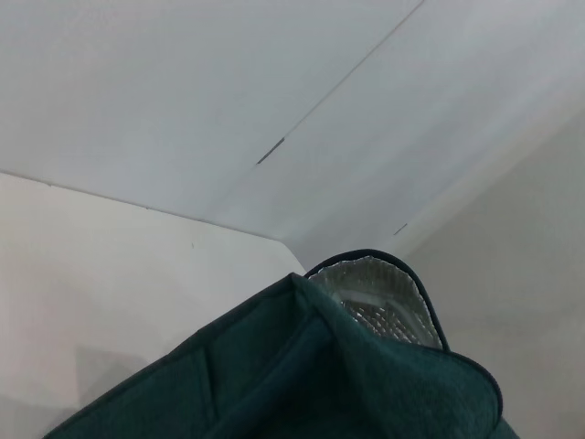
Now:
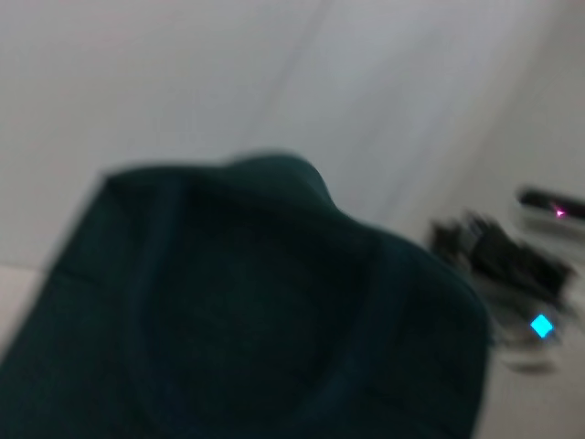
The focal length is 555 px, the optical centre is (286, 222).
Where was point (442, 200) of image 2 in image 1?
[504, 172]
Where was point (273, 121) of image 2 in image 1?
[370, 69]
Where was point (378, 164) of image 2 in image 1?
[459, 129]
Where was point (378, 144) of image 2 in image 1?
[469, 109]
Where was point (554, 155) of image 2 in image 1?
out of view
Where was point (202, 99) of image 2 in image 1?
[302, 33]
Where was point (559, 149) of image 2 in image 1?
out of view
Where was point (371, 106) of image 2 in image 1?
[479, 70]
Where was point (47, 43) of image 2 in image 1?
out of view
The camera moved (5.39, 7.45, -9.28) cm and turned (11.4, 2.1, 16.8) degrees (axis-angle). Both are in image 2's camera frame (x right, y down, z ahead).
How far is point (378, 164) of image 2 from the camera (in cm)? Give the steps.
In image 1: (459, 129)
Lens distortion: small
With the camera's turn undone = (459, 129) rotated by (-11.4, -2.1, -16.8) degrees = (416, 198)
Parallax in x = 416 - 378 = 38 px
Pixels from centre = 416 - 286 = 130 px
Depth = (focal length * move right - pixels from centre * move ahead) / parallax = (555 * 5.39 - 130 * (-9.28)) / 38 = (2991.45 - (-1206.4)) / 38 = 4197.85 / 38 = 110.5 cm
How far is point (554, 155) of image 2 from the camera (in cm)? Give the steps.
In image 1: out of view, so can't triangulate
Depth by eye ~ 161.0 cm
